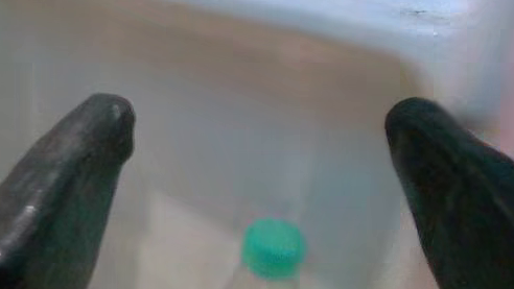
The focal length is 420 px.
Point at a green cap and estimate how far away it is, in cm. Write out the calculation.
Location: (273, 248)
Opposite edges: (242, 249), (305, 249)
Span in pixels = 305 − 242 = 63 px
Actual span ≈ 3.2 cm
Depth = focal length × actual span ÷ span in pixels = 420 × 3.2 ÷ 63 = 21.3 cm
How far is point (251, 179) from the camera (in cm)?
23.3
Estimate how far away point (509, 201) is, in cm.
6.4
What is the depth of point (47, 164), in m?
0.068
